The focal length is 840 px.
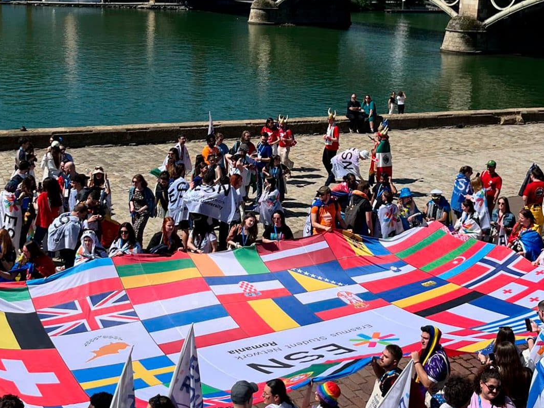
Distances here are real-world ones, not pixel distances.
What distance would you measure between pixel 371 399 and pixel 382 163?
849 cm

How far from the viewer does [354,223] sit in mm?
11483

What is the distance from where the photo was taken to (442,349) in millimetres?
6867

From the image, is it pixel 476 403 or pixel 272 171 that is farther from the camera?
pixel 272 171

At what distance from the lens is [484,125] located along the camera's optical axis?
23.5 m

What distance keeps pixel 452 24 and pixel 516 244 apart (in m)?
51.6

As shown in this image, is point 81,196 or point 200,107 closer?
point 81,196

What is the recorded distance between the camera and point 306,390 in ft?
22.9

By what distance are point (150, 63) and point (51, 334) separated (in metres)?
44.9

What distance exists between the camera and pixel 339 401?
813 cm

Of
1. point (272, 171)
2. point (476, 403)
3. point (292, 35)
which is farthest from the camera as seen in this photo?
point (292, 35)

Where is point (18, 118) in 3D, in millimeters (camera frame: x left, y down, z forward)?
(10651, -3608, 35134)

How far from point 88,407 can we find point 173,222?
4.69 metres

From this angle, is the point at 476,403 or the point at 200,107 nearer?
the point at 476,403

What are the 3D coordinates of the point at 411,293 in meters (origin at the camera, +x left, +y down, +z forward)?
(-1.54, 0.98, 9.22)

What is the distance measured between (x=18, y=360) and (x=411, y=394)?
3.44 meters

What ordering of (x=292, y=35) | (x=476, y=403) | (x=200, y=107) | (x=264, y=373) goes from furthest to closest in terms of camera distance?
(x=292, y=35)
(x=200, y=107)
(x=264, y=373)
(x=476, y=403)

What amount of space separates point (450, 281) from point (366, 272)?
96 centimetres

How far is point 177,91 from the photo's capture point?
4204 centimetres

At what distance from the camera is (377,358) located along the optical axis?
21.8ft

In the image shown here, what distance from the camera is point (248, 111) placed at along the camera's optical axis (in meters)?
37.1

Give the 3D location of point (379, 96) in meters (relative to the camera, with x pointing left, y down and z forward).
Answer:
(-5.45, -5.45, 42.33)

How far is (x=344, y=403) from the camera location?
8.10m
